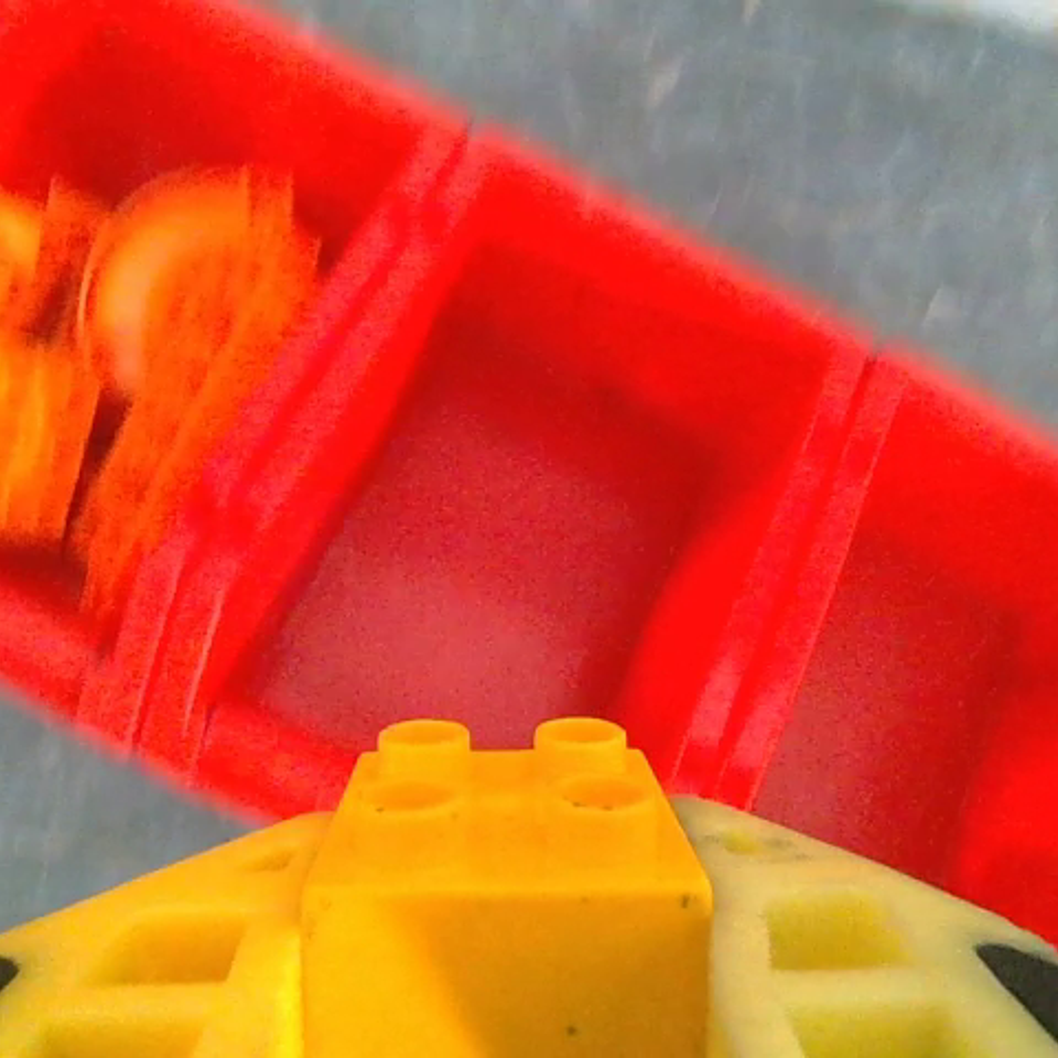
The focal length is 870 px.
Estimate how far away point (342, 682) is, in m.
0.26
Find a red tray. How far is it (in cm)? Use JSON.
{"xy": [556, 463], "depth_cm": 28.7}
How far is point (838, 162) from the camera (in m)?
0.35
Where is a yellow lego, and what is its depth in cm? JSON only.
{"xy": [516, 898], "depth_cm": 6.4}
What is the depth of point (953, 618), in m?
0.30
